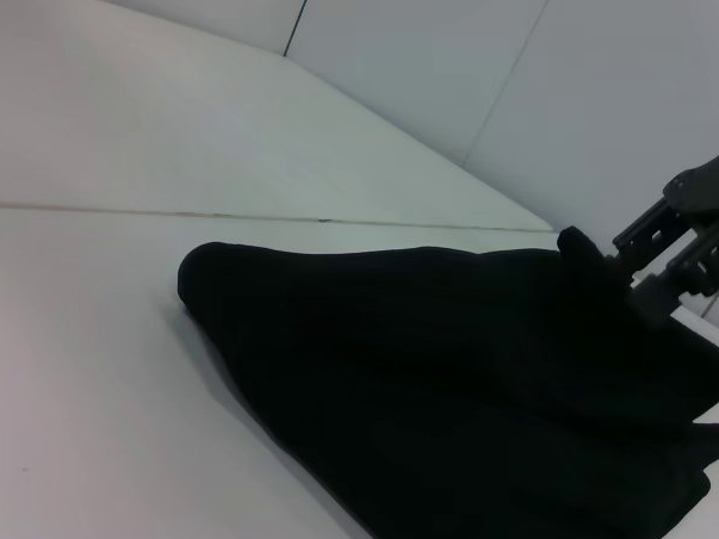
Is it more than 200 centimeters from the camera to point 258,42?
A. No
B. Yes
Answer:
A
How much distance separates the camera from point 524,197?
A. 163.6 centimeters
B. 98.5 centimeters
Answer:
B
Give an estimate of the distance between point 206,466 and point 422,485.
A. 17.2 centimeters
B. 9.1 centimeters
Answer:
B
